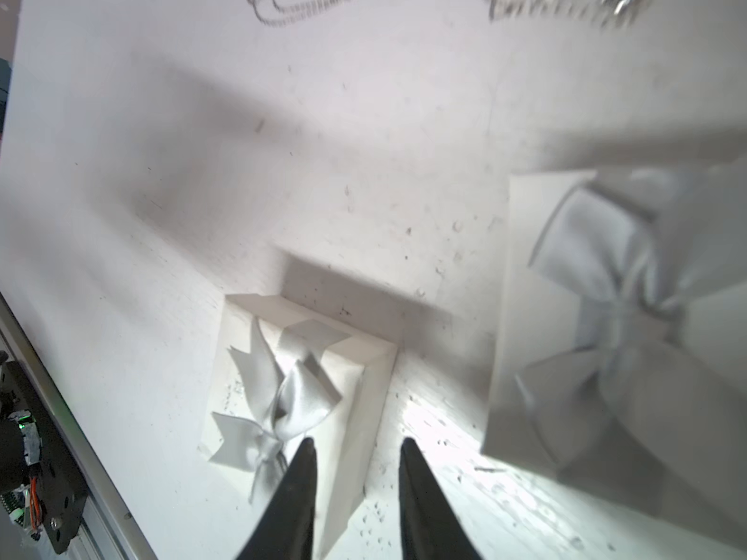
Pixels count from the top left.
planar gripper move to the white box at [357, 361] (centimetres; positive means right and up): -0.1, +1.2
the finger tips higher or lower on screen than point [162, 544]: higher
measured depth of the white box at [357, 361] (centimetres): 11.2
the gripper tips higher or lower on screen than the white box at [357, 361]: lower
